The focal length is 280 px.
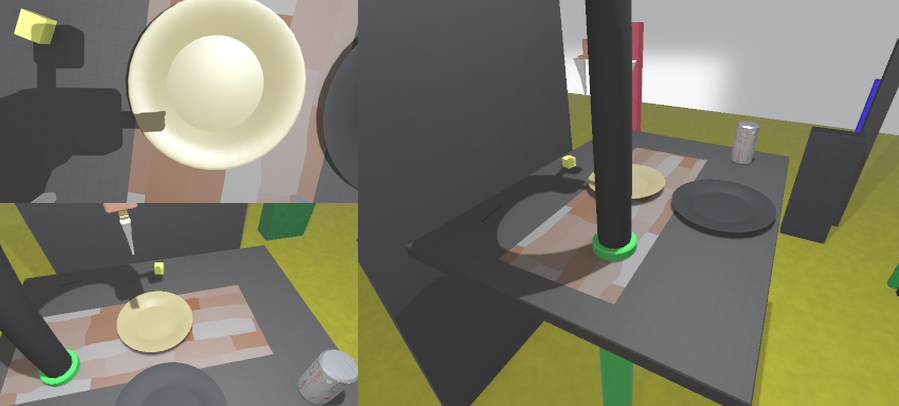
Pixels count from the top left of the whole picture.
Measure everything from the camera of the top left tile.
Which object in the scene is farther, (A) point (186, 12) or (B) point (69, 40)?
(B) point (69, 40)

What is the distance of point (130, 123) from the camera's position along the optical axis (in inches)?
13.94

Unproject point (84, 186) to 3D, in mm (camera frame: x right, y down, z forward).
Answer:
(-126, 114, 370)

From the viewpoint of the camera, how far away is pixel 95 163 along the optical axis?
1.193ft

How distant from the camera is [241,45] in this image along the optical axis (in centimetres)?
33.3

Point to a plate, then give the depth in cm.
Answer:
(217,82), 34.1 cm

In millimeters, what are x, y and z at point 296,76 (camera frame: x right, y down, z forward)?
(139, -29, 327)

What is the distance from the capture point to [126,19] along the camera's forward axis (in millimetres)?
329

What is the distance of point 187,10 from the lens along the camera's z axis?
0.312m

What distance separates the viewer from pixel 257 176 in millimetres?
369

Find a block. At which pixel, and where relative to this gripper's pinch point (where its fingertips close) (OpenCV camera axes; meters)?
(35, 27), offset (-0.155, -0.120, 0.189)

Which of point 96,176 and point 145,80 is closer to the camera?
point 145,80

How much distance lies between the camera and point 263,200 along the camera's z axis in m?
0.376

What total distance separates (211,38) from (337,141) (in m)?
0.206

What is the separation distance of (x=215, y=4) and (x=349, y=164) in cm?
26.3

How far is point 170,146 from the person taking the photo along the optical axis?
34.2 cm

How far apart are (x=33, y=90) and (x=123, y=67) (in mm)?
116

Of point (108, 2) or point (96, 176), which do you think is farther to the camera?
point (96, 176)

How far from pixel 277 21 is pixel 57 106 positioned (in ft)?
0.931
